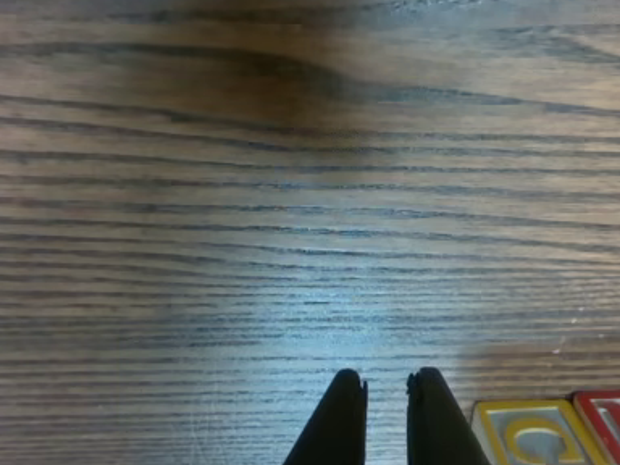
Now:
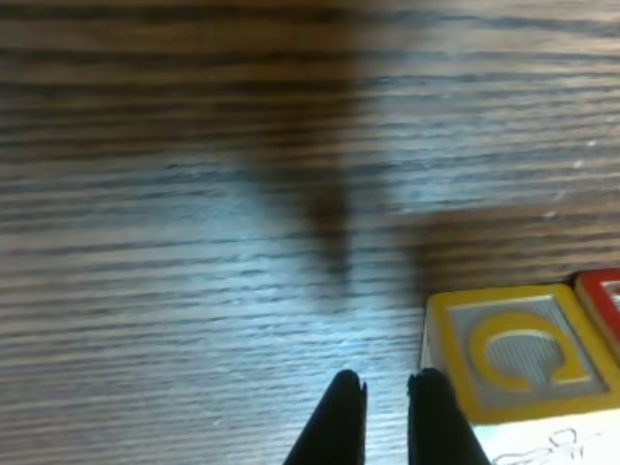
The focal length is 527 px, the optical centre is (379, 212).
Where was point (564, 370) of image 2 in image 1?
[566, 454]
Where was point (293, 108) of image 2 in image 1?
[409, 282]
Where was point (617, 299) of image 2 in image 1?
[600, 411]
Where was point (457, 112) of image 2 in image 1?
[501, 288]
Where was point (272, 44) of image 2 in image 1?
[404, 249]
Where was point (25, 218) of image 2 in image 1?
[243, 336]
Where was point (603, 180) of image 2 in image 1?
[588, 331]
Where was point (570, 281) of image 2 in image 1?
[570, 398]
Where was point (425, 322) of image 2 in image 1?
[472, 421]
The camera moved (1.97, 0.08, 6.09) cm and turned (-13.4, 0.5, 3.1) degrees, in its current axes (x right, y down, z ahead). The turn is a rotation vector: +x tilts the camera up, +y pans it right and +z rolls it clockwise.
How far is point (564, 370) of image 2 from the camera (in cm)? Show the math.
In image 1: (566, 454)
Lens distortion: small
Without the rotation = (566, 454) rotated by (13.4, -0.5, -3.1) degrees = (556, 307)
Shift in y = 307 − 370 = -63 px
Pixels from centre = 307 − 212 = 95 px
Depth = (focal length × move down − pixels from centre × move ahead) ÷ shift = (527 × 0.08 − 95 × 6.09) ÷ (-63) = (42.16 − 578.55) ÷ (-63) = -536.39 ÷ (-63) = 8.5 cm
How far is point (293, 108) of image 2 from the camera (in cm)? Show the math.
In image 1: (409, 282)
Lens distortion: small
Without the rotation = (409, 282) rotated by (13.4, -0.5, -3.1) degrees = (405, 157)
Shift in x = 405 − 293 = 112 px
Pixels from centre = 405 − 379 = 26 px
Depth = (focal length × move right − pixels from centre × move ahead) ÷ shift = (527 × 1.97 − 26 × 6.09) ÷ 112 = (1038.19 − 158.34) ÷ 112 = 879.85 ÷ 112 = 7.9 cm
